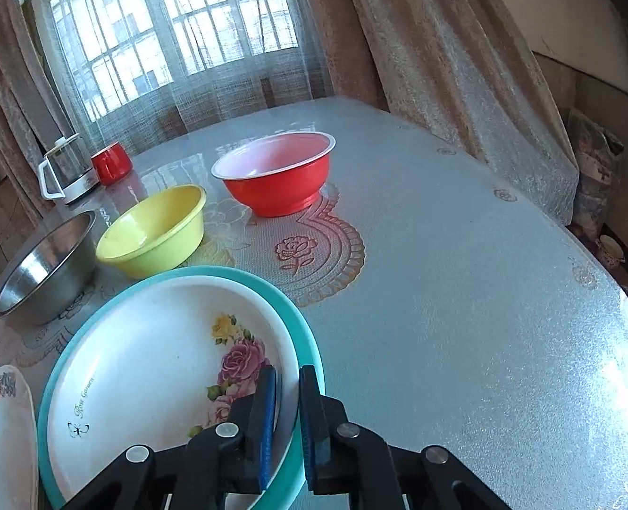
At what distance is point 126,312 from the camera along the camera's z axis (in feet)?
0.51

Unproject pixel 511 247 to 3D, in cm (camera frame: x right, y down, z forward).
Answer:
(15.7, -1.2, 19.2)

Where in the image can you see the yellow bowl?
(153, 240)

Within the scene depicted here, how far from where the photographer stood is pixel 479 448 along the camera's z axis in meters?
0.10

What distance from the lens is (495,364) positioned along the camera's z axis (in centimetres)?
12.6

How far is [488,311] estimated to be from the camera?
0.15 metres

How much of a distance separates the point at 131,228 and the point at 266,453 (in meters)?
0.27

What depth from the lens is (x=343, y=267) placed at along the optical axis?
201 mm

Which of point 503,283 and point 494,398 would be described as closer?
point 494,398

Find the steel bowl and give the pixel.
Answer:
(47, 268)

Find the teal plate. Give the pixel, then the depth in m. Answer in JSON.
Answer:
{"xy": [306, 338], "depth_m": 0.131}

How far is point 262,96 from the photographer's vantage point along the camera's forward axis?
3.210ft

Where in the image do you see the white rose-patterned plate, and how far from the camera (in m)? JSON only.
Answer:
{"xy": [161, 368], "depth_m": 0.146}

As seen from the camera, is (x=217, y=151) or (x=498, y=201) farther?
(x=217, y=151)

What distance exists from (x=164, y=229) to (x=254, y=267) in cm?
13.6

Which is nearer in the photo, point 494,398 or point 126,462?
point 126,462

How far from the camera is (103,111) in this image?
0.87m

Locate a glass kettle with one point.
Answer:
(66, 169)

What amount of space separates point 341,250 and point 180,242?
0.13 metres

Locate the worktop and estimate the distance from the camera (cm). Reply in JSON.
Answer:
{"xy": [481, 296], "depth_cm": 16.3}

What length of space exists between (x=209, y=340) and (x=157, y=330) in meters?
0.04

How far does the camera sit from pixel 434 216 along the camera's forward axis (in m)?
0.23

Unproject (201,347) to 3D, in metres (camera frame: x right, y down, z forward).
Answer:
(-0.065, 0.052, 0.151)
